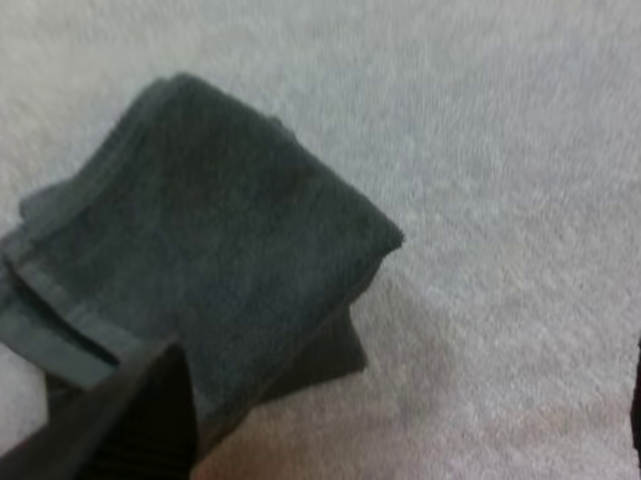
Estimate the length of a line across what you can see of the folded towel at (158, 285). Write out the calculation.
True size ≈ 14.8 cm
Opposite edges: (73, 382), (291, 134)
Size in the image = √((291 - 73)² + (382 - 134)²) = 330 px
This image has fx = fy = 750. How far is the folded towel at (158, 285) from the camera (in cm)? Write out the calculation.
Distance = focal length × true size / size in the image = 750 × 14.8 / 330 = 33.6 cm
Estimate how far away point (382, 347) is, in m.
0.373
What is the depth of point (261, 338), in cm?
32.3
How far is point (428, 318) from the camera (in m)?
0.378
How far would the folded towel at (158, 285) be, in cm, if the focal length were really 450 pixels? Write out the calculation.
Distance = focal length × true size / size in the image = 450 × 14.8 / 330 = 20.2 cm
